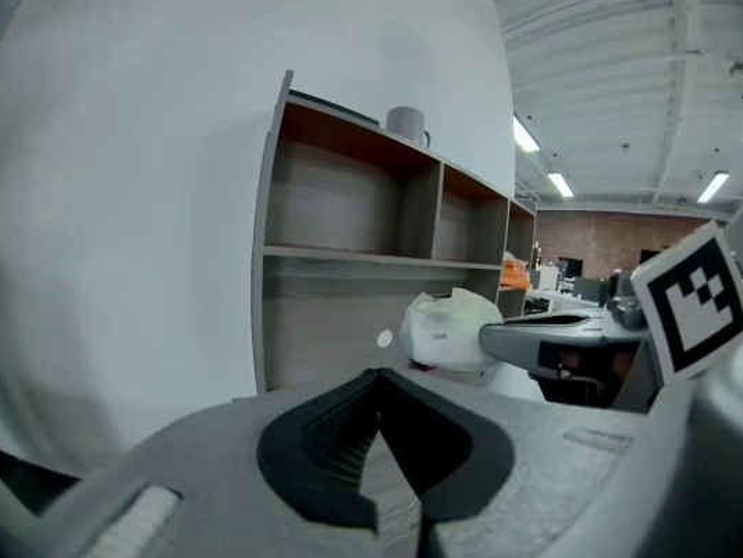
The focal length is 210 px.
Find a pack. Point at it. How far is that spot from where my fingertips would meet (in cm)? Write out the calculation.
Where the fingertips would meet: pixel (398, 364), depth ≈ 11.0 cm
Pack: pixel (444, 329), depth ≈ 18.1 cm
Forward = object depth − fingertip depth = 18.1 − 11.0 = 7.1 cm
Right of the fingertips ≈ 4.6 cm
Down from the fingertips ≈ 0.1 cm
Straight-line distance = √(forward² + right² + down²) = √(7.1² + 4.6² + 0.1²) = 8.5 cm
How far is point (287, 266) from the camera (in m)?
0.39
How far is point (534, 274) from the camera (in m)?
2.44
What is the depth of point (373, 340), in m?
0.53
